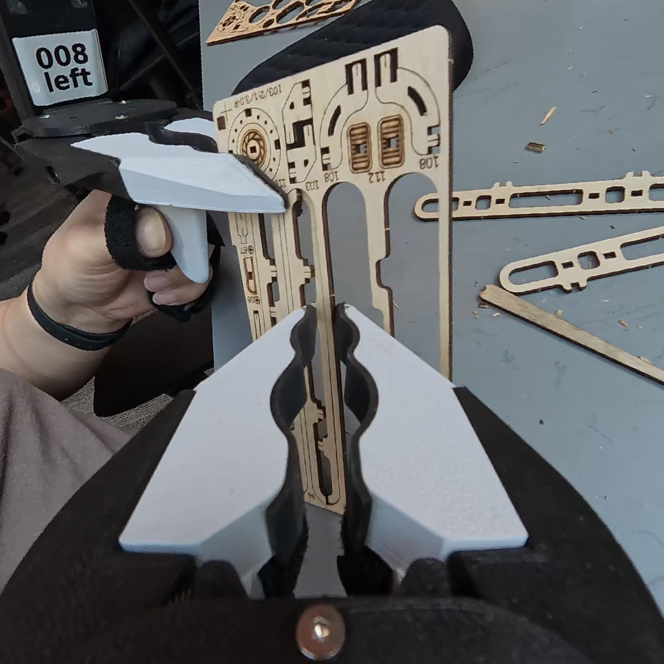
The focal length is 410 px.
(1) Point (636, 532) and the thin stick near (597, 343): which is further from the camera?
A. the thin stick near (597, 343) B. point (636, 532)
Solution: A. the thin stick near (597, 343)
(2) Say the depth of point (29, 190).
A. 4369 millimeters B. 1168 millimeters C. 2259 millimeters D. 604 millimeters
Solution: C. 2259 millimeters
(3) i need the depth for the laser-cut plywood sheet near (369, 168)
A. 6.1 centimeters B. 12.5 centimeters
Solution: B. 12.5 centimeters
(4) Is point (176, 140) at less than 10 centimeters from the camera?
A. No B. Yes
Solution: A. No
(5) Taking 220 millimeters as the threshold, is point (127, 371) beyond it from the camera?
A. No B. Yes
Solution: B. Yes
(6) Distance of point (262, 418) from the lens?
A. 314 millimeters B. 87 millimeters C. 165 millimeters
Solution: B. 87 millimeters
